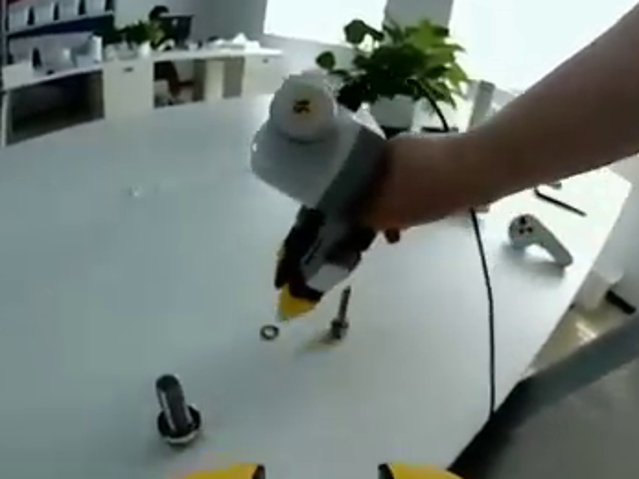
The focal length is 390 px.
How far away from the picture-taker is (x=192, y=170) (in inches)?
27.62

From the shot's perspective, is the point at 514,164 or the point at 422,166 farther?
the point at 422,166

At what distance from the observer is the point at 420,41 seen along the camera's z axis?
951 millimetres

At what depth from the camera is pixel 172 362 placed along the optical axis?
1.082 feet

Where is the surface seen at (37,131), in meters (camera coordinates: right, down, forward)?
(-2.824, -1.209, 3.116)

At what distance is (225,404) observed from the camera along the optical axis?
0.301m

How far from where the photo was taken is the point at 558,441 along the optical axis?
27.9 centimetres

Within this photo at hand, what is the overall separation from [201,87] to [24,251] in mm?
3336

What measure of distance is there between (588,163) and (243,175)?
591mm

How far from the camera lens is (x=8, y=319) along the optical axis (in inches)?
13.05

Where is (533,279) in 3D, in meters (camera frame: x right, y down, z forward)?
(0.332, 0.052, 0.541)

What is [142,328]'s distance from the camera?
1.178 ft

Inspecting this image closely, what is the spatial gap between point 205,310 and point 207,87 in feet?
11.018

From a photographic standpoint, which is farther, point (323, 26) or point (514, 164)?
point (323, 26)

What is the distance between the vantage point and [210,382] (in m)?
0.318

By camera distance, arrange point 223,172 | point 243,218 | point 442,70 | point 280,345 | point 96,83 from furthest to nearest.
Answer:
point 96,83
point 442,70
point 223,172
point 243,218
point 280,345

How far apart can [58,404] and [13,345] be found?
0.347 feet

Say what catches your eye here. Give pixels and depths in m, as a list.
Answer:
- washer [269,330]: 0.382 m
